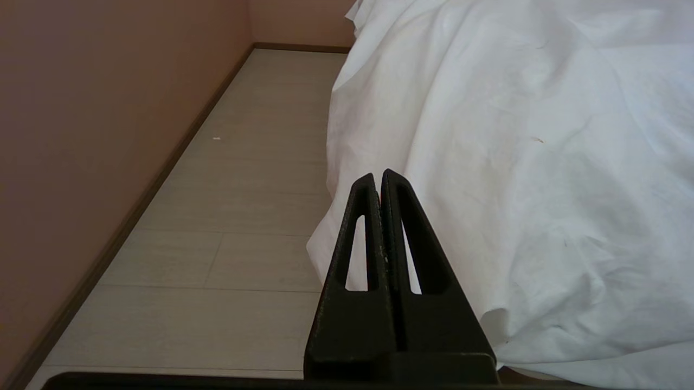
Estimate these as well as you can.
- The spot at (11, 211) is how far from the camera?
1) 26.7in 2) 55.3in 3) 236.5in 4) 114.4in
- 1) 26.7in
- Could you work out the distance between the spot at (11, 211) and the spot at (624, 332)?
1) 37.7in 2) 17.9in
- 1) 37.7in
- what is distance of the spot at (187, 143) to the camera
1) 58.1in 2) 206.3in 3) 109.5in 4) 388.8in
- 1) 58.1in
